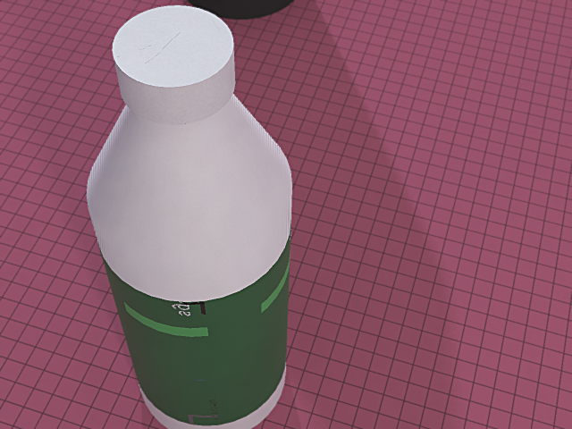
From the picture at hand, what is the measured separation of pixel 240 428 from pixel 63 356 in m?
0.084

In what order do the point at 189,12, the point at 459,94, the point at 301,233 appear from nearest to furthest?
the point at 189,12 → the point at 301,233 → the point at 459,94

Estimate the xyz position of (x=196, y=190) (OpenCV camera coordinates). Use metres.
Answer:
(-0.024, -0.006, 0.221)

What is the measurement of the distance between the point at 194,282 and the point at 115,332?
13.5cm

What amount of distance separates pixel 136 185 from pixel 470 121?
25.9cm

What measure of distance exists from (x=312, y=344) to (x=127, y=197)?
0.507ft

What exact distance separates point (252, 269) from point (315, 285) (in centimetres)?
13.5

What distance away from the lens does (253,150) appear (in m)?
0.229

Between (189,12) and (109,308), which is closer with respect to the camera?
(189,12)

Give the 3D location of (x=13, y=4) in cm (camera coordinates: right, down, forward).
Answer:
(-16.1, -12.4, 48.9)

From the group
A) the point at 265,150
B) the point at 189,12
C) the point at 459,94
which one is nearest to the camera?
the point at 189,12

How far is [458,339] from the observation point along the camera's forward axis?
0.360 m

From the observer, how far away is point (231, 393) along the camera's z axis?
0.983ft

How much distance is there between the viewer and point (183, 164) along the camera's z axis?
21.7 centimetres

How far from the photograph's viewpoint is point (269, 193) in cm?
23.6

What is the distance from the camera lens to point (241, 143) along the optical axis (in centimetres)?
22.5

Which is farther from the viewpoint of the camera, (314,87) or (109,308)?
(314,87)

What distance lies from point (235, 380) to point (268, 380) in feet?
0.075

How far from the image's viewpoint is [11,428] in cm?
33.2

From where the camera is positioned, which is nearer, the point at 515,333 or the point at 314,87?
the point at 515,333

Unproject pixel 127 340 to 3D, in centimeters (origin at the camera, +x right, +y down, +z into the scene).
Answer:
(-5.7, 4.5, 29.6)

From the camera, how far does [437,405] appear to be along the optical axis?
0.341 m

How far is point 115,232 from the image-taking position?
0.233 m
